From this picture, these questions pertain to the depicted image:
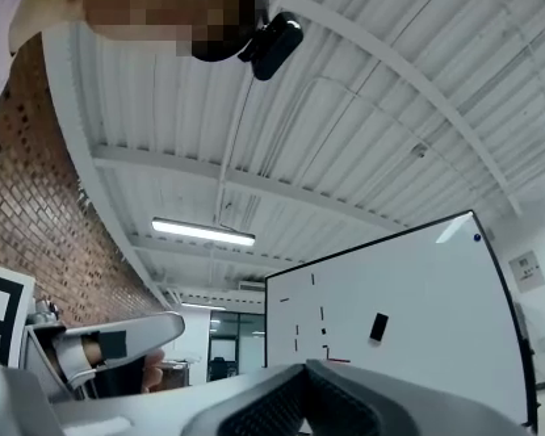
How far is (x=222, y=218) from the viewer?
9.152 ft

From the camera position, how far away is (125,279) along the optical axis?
3.07 metres

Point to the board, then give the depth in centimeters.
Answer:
(434, 322), 51.5 centimeters

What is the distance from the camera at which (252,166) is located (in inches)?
82.39

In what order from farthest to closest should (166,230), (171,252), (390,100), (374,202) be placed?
(171,252)
(374,202)
(166,230)
(390,100)

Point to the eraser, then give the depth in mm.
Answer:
[377,326], 652 mm

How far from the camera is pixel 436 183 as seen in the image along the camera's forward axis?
199.9cm

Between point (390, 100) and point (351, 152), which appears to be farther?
point (351, 152)

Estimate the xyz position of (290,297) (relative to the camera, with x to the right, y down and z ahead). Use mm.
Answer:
(96, 440, 1035)

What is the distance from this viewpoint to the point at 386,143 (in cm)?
174.6

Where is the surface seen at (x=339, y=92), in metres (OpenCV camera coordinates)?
(0.490, -1.022, 1.456)

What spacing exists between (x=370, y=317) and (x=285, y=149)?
65.26 inches

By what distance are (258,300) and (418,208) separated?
373.5 centimetres

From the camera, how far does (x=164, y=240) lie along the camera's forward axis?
3213 mm

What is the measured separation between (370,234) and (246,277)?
2.79 metres

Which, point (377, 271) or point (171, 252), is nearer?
point (377, 271)

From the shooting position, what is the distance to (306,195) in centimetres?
225.9

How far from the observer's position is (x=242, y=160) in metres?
2.06

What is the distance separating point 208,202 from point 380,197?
7.147 ft
